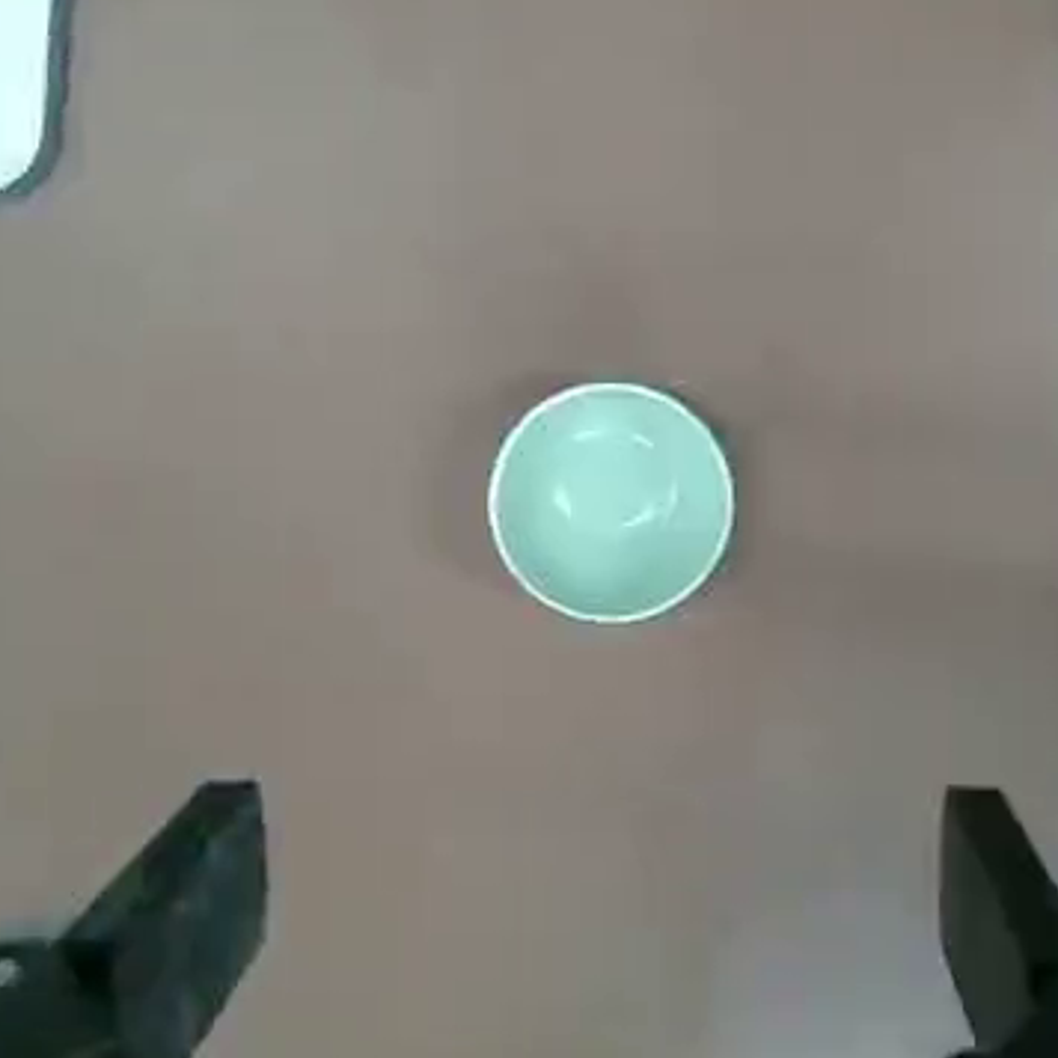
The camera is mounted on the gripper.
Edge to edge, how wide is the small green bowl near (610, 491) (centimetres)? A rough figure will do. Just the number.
12
